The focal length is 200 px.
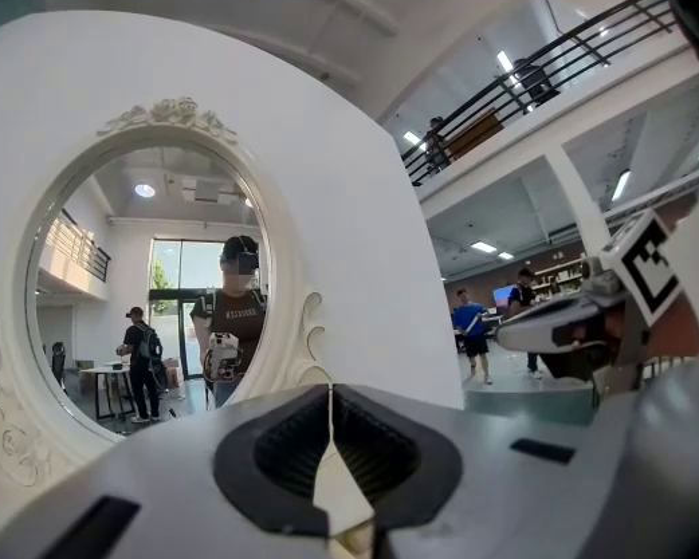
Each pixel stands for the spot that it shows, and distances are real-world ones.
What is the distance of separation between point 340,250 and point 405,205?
45.2cm

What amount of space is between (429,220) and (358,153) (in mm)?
2610

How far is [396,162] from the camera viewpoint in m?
0.889

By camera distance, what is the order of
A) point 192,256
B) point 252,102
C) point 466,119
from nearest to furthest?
point 192,256
point 252,102
point 466,119

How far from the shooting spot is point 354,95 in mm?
3716

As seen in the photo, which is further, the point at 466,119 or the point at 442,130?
the point at 442,130

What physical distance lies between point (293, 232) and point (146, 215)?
278 millimetres

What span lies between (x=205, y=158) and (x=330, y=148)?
392 mm

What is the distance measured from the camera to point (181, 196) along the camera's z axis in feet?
0.958

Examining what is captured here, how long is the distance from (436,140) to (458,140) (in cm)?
33.4

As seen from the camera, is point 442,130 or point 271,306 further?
point 442,130

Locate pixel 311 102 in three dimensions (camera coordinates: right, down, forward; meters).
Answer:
(-0.129, -0.689, 0.628)

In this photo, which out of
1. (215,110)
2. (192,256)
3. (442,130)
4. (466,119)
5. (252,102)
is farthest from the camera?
(442,130)

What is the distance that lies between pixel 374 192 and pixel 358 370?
21.86 inches

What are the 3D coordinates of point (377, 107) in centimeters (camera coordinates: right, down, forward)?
(64.3, -345.6, 338.0)

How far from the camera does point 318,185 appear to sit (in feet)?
1.623

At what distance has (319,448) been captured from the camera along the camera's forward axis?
9.1 centimetres

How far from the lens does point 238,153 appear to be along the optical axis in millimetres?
335

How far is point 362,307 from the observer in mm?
468

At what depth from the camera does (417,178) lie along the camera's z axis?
10.594 feet

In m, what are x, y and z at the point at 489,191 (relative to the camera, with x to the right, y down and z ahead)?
(1.869, -1.167, 2.326)

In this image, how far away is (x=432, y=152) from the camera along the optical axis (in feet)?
9.525

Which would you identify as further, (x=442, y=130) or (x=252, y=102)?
(x=442, y=130)
